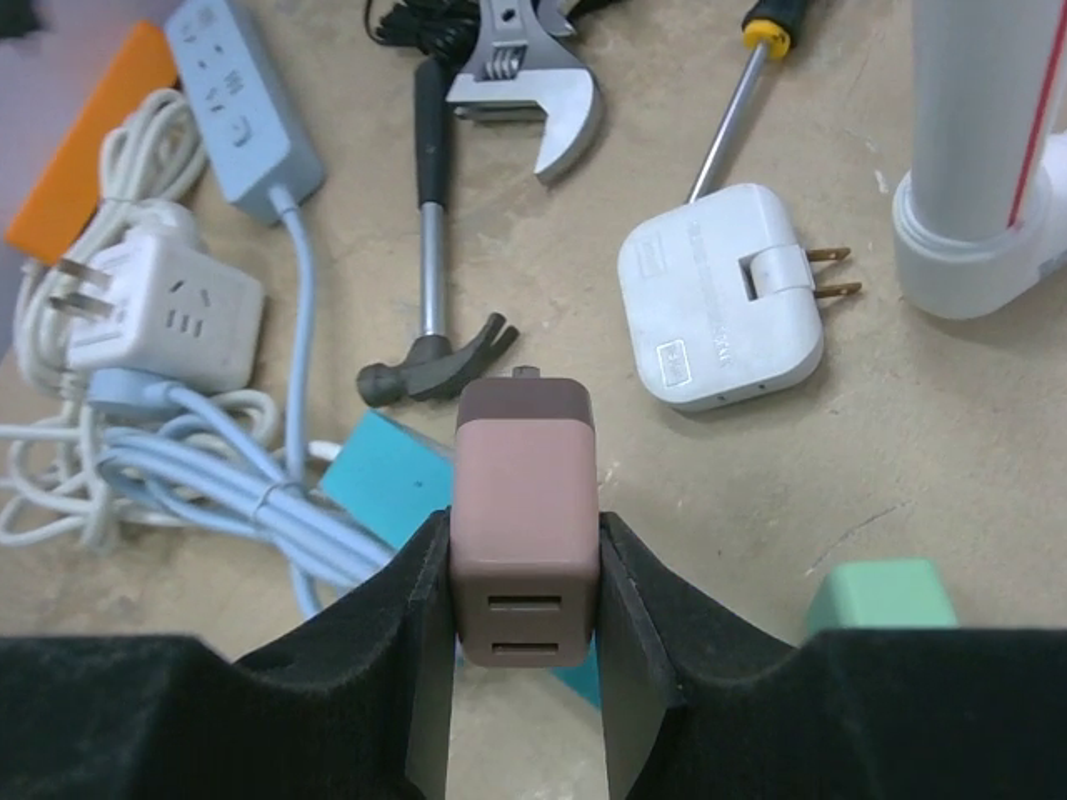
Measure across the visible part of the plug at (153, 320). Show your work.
Actual size ~ 6.1 cm
Edges: (145, 370), (169, 230)
Size in pixels = sqrt((169 - 145)**2 + (370 - 230)**2) = 142 px
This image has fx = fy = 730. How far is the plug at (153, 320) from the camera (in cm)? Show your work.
Depth = focal length * actual size / size in pixels = 730 * 6.1 / 142 = 31.4 cm
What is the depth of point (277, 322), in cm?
34.2
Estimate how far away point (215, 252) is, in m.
0.380
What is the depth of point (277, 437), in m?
0.320
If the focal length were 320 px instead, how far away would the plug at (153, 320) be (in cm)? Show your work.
Depth = focal length * actual size / size in pixels = 320 * 6.1 / 142 = 13.7 cm
